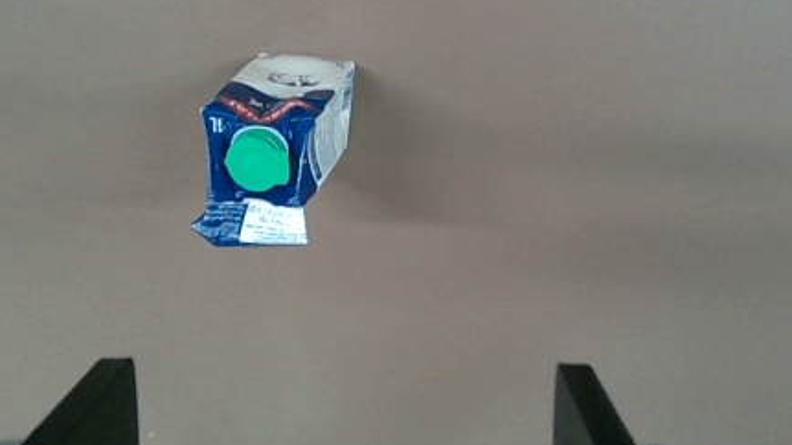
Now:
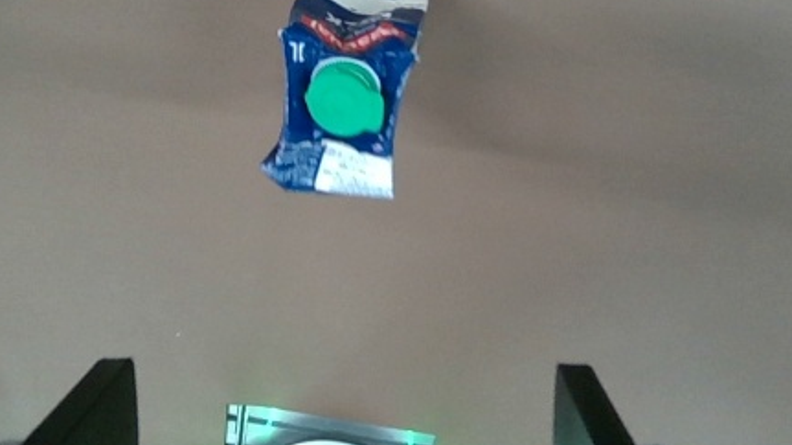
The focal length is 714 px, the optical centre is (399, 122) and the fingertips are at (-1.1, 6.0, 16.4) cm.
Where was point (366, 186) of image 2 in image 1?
[283, 234]
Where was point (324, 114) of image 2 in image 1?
[241, 174]
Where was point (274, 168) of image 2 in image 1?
[203, 225]
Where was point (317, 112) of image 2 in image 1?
[236, 173]
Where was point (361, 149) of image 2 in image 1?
[276, 203]
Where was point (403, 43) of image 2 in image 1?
[306, 111]
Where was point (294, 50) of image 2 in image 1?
[214, 123]
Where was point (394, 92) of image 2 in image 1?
[299, 151]
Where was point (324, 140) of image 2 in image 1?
[245, 199]
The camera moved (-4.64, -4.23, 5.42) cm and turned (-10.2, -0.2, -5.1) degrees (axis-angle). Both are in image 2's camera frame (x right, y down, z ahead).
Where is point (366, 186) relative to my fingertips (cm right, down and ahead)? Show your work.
Match in image 1: (283, 234)
Lens distortion: small
Without the rotation = (283, 234) rotated by (10.2, 0.2, 5.1) degrees = (283, 96)
Disparity in y = 96 - 186 = -90 px
Pixels from centre = 96 - 122 = -26 px
Depth = (focal length · move down - pixels from centre · move ahead) / disparity = (714 · (-4.23) - (-26) · 5.42) / (-90) = (-3020.22 - (-140.92)) / (-90) = -2879.3 / (-90) = 32.0 cm
Right of the camera = (x - centre x) · depth / focal length = (366 - 399) · 32.0 / 714 = -1.5 cm
Down from the camera = (y - centre y) · depth / focal length = (186 - 122) · 32.0 / 714 = 2.9 cm
From the fingertips = (right, down, depth) - fingertips = (-1.5, 2.9, 32.0) - (-1.1, 6.0, 16.4) = (-0.4, -3.1, 15.6) cm
Between the fingers? no
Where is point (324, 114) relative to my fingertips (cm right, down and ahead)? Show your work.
Match in image 1: (241, 174)
Lens distortion: small
Without the rotation = (241, 174) rotated by (10.2, 0.2, 5.1) degrees = (245, 32)
Disparity in y = 32 - 114 = -82 px
Pixels from centre = 32 - 122 = -90 px
Depth = (focal length · move down - pixels from centre · move ahead) / disparity = (714 · (-4.23) - (-90) · 5.42) / (-82) = (-3020.22 - (-487.8)) / (-82) = -2532.42 / (-82) = 30.9 cm
Right of the camera = (x - centre x) · depth / focal length = (324 - 399) · 30.9 / 714 = -3.2 cm
Down from the camera = (y - centre y) · depth / focal length = (114 - 122) · 30.9 / 714 = -0.3 cm
From the fingertips = (right, down, depth) - fingertips = (-3.2, -0.3, 30.9) - (-1.1, 6.0, 16.4) = (-2.1, -6.3, 14.5) cm
Between the fingers? no
